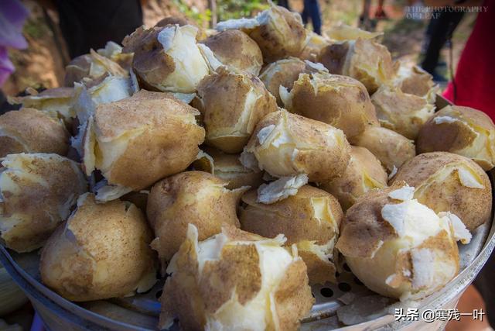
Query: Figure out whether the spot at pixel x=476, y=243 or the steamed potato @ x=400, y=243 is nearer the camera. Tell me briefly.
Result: The closer one is the steamed potato @ x=400, y=243.
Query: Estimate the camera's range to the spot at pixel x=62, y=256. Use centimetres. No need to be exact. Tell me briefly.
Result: 36 centimetres, roughly.
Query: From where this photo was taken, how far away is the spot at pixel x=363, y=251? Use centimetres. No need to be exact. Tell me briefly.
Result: 36 centimetres from the camera.
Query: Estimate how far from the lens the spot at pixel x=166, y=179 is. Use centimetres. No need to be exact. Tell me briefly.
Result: The depth is 39 centimetres.
